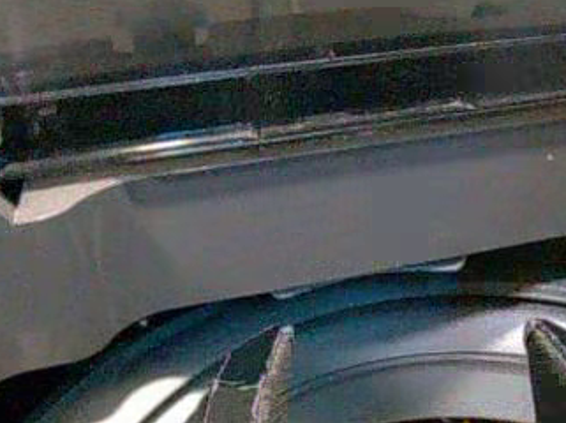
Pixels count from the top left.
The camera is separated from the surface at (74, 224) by 26.9 centimetres.
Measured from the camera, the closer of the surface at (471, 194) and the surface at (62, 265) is the surface at (62, 265).
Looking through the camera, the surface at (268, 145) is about 29.5 centimetres away.
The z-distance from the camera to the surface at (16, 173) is 27.6 centimetres.
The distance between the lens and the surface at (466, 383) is 41.4 centimetres.
